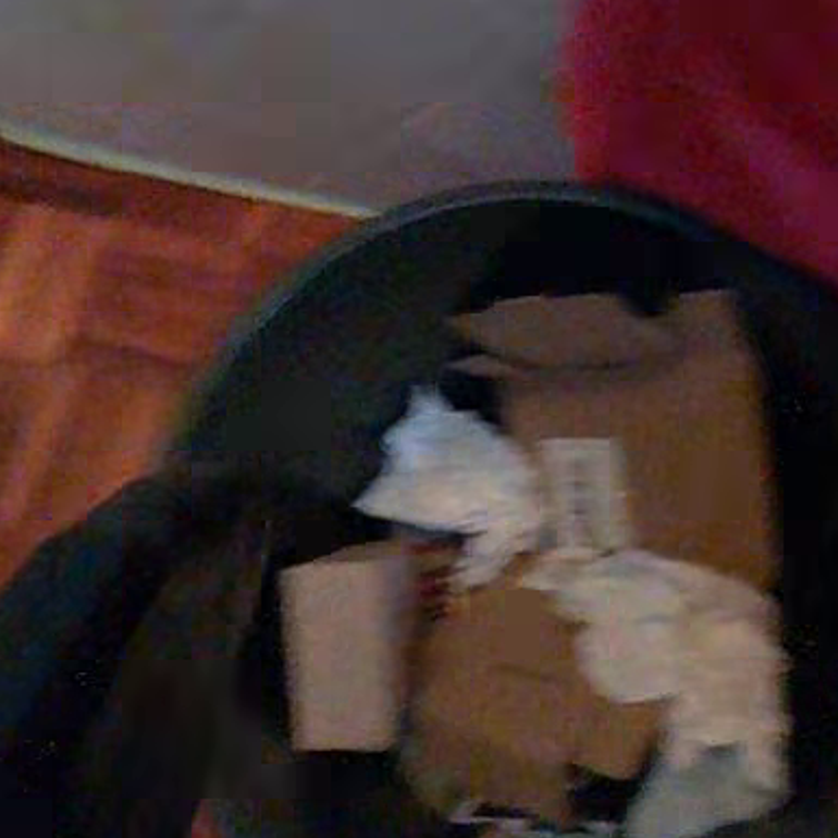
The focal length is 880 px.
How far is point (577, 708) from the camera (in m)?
0.366
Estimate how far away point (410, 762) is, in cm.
39.9
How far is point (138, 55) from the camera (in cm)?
53.8
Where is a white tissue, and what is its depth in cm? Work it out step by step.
Location: (456, 475)
Endpoints: (385, 437), (530, 548)
Size in the image = √((530 − 385)² + (548 − 437)²) = 183 px
Actual size ≈ 9.4 cm
Distance = focal length × actual size ÷ size in the image = 880 × 9.4 ÷ 183 = 45.2 cm
